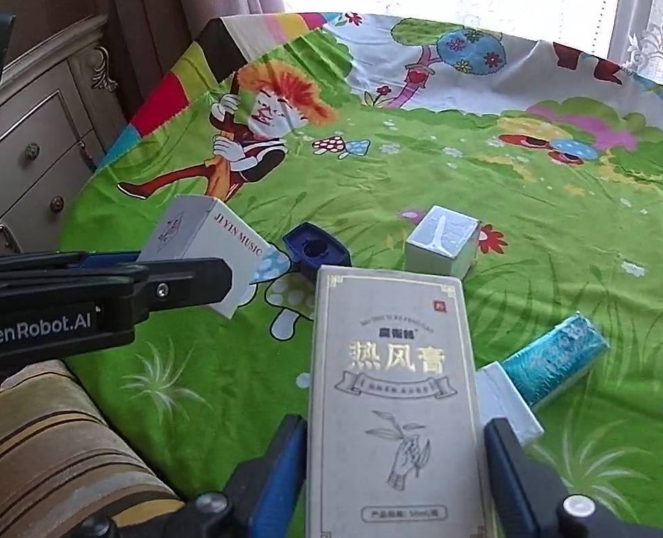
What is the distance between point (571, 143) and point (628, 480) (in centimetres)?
36.8

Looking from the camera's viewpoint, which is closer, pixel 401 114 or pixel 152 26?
pixel 401 114

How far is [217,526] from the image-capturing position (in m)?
0.068

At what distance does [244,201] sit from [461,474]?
323 mm

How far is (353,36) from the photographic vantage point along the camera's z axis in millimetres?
547

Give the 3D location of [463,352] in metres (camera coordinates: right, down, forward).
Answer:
(0.041, 0.026, 0.123)

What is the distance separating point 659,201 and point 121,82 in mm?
821

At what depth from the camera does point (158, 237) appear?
178mm

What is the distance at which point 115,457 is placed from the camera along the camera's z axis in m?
0.184

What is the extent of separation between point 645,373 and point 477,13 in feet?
1.998

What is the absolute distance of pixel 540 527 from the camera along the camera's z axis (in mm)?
60

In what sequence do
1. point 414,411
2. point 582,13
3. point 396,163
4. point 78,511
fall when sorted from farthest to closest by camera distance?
point 582,13
point 396,163
point 78,511
point 414,411

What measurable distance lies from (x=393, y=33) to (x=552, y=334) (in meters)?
0.525

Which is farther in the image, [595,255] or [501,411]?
[595,255]

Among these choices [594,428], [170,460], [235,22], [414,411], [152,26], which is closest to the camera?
[414,411]

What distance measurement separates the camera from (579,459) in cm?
17.8

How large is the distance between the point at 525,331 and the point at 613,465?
10.3 centimetres

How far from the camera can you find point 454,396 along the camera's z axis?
0.113 metres

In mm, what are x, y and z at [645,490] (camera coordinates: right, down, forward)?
(168, 119, 155)

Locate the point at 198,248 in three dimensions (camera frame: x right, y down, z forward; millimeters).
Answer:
(-56, -10, 168)

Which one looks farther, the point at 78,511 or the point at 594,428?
the point at 594,428

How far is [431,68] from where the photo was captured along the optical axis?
1.676 feet

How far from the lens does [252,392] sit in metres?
0.241
